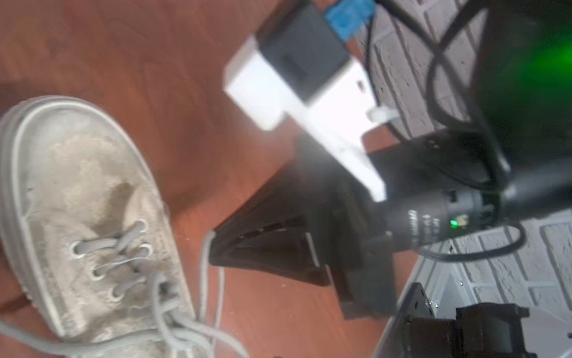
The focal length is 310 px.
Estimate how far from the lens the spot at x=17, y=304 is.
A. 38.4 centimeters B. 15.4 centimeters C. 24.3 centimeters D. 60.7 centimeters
B. 15.4 centimeters
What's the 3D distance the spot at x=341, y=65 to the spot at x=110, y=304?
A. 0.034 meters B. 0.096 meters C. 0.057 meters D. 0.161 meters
D. 0.161 meters
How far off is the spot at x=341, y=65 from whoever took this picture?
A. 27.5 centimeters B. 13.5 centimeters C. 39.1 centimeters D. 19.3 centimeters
B. 13.5 centimeters
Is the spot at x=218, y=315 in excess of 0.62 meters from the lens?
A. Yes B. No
B. No
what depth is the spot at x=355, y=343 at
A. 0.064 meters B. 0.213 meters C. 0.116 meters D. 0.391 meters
D. 0.391 meters
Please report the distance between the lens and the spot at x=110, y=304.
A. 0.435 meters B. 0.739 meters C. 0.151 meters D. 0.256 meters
C. 0.151 meters
